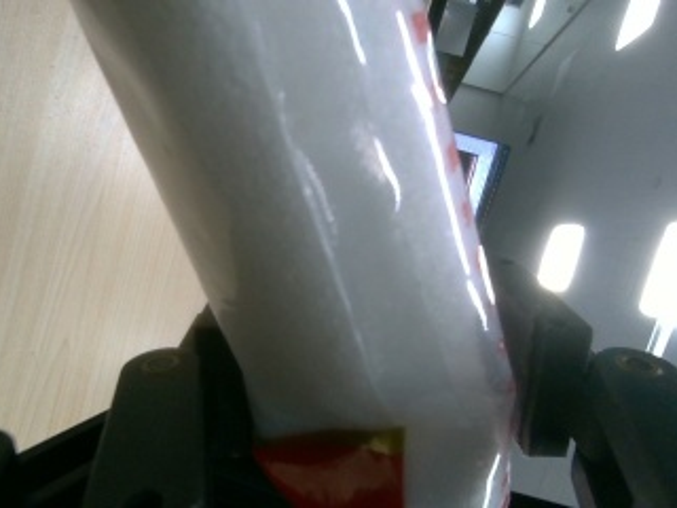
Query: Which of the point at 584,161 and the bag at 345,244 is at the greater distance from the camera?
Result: point at 584,161
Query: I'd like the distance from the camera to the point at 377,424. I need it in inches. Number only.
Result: 2.9
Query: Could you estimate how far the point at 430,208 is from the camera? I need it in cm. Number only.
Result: 6.5
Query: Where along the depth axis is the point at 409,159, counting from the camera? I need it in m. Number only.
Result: 0.063
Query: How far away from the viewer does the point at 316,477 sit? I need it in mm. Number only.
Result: 71
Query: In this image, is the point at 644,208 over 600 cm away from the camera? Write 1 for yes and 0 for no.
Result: 0
